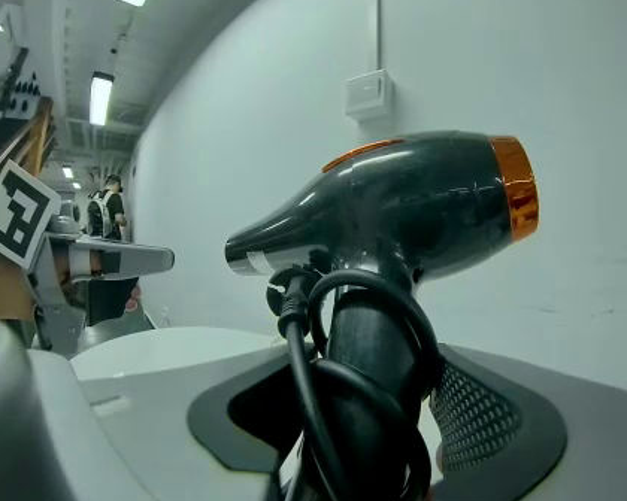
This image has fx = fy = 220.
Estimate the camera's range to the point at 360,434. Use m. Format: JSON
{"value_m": 0.070}

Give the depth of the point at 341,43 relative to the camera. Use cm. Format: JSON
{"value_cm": 45.6}

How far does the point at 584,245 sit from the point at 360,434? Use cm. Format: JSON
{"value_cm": 39.8}

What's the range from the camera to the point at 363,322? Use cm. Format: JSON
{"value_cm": 9.1}

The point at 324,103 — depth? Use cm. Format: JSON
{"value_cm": 50.1}

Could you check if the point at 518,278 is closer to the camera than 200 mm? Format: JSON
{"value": false}

